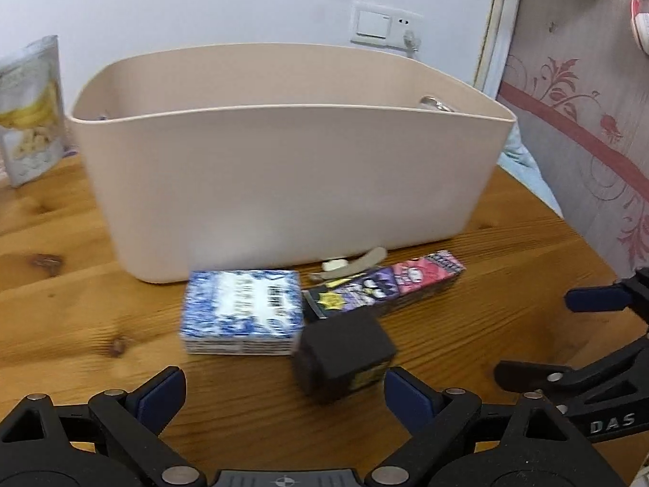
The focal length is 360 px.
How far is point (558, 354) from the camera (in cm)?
20.4
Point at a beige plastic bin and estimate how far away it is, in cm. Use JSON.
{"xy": [250, 156], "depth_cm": 15.8}
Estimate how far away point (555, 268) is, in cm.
27.3
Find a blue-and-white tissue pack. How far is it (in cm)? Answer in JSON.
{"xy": [245, 313], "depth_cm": 18.7}
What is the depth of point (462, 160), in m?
0.20
